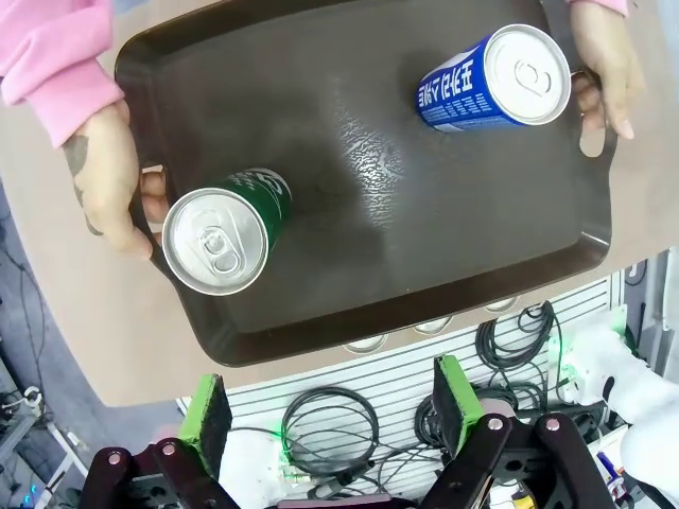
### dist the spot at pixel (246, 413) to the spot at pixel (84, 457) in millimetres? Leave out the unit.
1932

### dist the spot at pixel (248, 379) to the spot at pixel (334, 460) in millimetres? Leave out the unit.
400

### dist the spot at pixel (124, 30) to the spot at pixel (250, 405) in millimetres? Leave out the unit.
734

